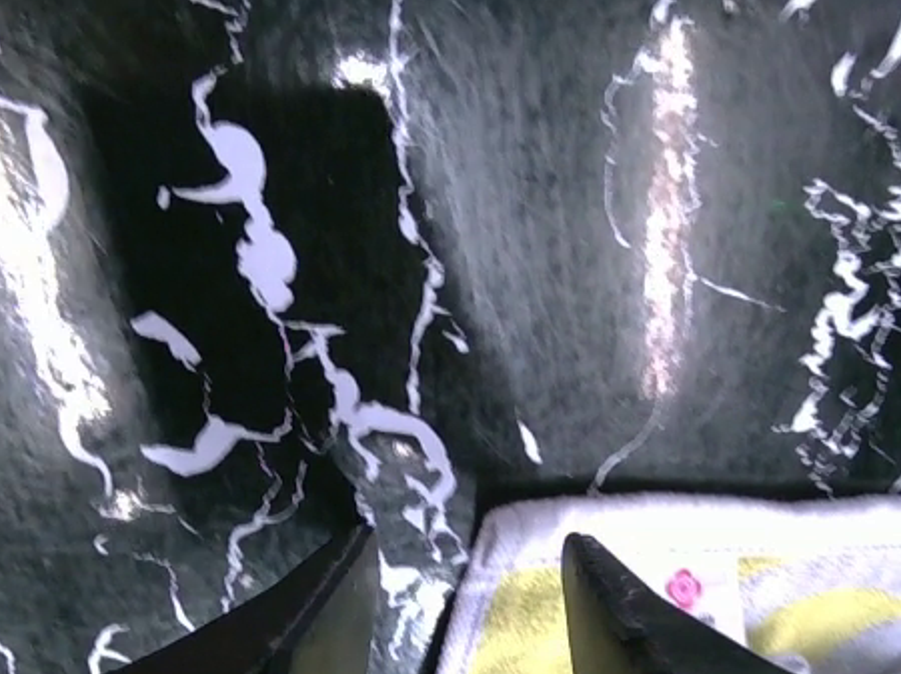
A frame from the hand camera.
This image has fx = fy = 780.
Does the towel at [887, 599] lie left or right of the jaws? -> Right.
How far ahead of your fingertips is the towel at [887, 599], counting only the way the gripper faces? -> 30 millimeters.
